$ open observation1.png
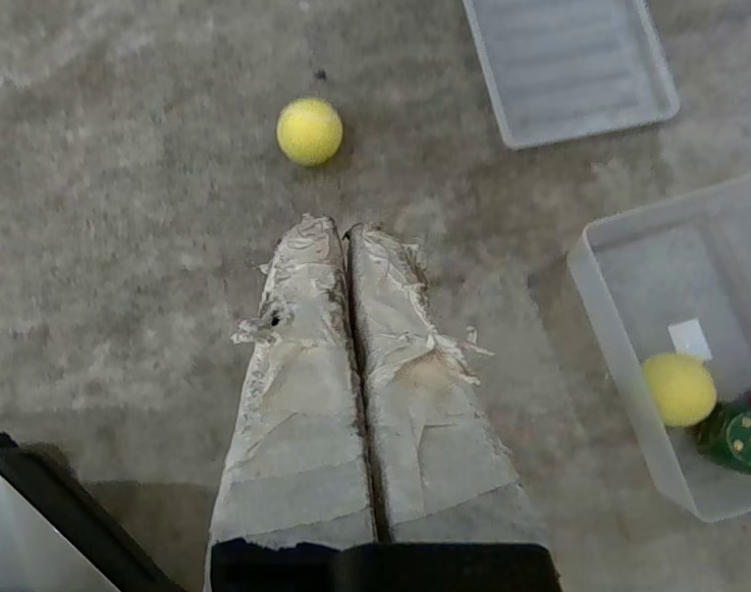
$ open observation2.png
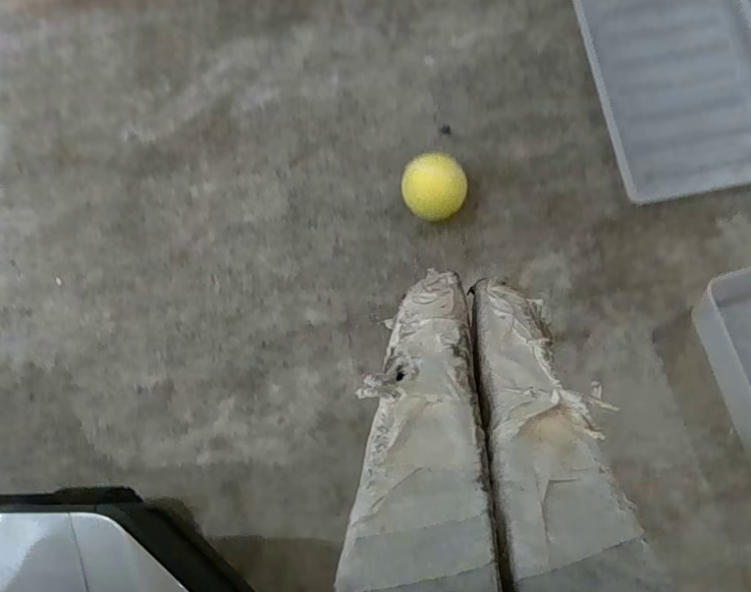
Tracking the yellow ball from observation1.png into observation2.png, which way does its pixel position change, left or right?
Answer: right
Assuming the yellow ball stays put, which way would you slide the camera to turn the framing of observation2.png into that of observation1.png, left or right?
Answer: right
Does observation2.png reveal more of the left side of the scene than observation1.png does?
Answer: yes
